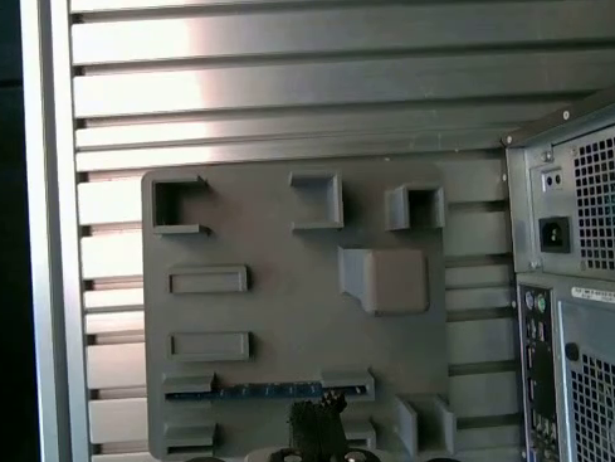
How far away from the viewer does point <67, 215> sit?

around 35.8 centimetres

What is the depth value of the grey tray at <284, 261>?

around 36.1 centimetres

Nearer to camera: point <605, 389>, or the ribbed aluminium table at <322, 45>?

point <605, 389>

Need depth of point <232, 329> from the camera.

around 35.6 centimetres

What's the range from the camera to point <557, 190>?

around 33.7 centimetres

